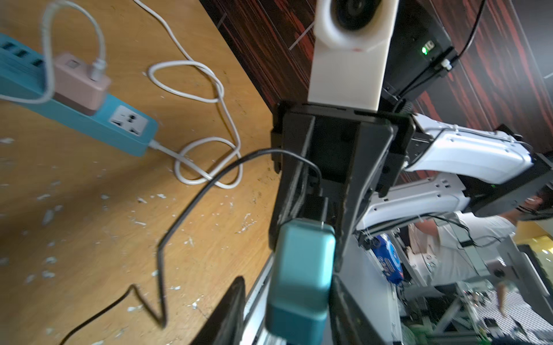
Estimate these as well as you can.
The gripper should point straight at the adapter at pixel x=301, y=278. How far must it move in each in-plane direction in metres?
Right by 0.008 meters and up by 0.017 meters.
